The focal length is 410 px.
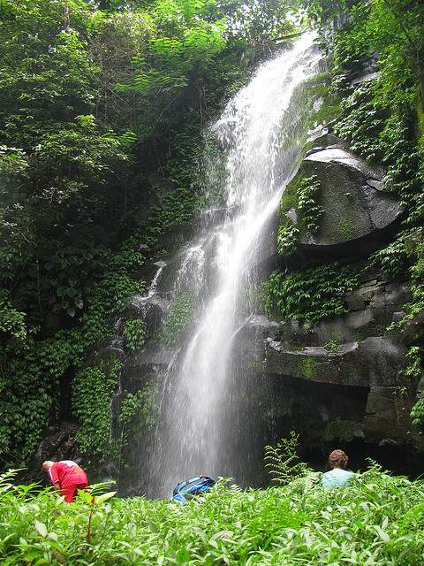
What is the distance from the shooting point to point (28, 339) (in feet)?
32.5

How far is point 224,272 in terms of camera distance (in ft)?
32.9

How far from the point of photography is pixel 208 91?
15.8 meters

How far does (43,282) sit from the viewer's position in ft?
36.3

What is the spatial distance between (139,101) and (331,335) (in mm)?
11487

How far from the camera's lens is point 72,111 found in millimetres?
11875

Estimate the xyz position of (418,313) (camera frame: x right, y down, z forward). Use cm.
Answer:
(307, 45, 605)

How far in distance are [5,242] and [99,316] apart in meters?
2.95

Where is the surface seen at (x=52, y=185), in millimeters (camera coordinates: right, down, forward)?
(-4119, -2522, 10516)

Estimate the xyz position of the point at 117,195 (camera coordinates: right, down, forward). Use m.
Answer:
(-3.18, -2.97, 13.75)

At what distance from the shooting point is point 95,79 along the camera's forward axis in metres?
12.7

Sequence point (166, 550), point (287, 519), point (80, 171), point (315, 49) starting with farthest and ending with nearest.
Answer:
point (315, 49) > point (80, 171) > point (287, 519) > point (166, 550)

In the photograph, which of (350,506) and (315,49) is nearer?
(350,506)

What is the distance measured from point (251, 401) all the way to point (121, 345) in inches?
157

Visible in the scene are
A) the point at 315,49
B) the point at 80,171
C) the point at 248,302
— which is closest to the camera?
the point at 248,302

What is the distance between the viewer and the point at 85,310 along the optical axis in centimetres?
1139

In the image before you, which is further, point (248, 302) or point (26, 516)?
point (248, 302)

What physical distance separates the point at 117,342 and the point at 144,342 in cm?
84

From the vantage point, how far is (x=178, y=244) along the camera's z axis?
40.5 ft

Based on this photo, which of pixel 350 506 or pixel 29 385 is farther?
pixel 29 385

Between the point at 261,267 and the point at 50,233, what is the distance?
248 inches

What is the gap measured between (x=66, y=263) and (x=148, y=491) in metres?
6.31

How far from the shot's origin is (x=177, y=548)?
2.18m
